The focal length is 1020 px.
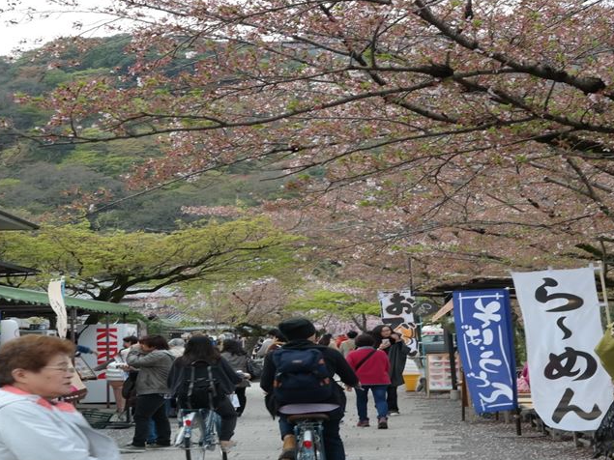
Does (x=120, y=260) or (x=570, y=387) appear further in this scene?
(x=120, y=260)

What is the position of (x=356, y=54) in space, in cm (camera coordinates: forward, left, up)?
(744, -36, 128)

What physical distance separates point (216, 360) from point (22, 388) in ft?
26.7

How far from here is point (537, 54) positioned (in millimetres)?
7233

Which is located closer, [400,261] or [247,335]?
[400,261]

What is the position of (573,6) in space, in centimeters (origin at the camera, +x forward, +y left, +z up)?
(800, -210, 176)

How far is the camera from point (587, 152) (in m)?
8.25

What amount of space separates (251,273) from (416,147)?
835 inches

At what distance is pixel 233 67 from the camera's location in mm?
7431

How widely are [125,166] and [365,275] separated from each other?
1548 centimetres

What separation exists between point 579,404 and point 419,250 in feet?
27.4

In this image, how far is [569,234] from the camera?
1310 cm

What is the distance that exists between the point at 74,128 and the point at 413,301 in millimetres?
19610

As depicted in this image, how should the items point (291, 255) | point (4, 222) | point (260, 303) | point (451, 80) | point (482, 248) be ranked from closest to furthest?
point (451, 80) → point (482, 248) → point (4, 222) → point (291, 255) → point (260, 303)

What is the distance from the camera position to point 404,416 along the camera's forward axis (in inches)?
776

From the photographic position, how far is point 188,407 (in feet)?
38.4

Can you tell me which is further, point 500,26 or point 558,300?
point 558,300

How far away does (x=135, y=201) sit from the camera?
4653cm

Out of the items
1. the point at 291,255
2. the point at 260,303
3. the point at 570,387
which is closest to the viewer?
the point at 570,387

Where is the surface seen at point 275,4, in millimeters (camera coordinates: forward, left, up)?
(7184, 224, 1589)

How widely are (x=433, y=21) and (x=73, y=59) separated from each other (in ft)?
9.22

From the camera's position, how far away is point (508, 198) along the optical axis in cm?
1584

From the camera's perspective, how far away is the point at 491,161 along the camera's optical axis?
808cm
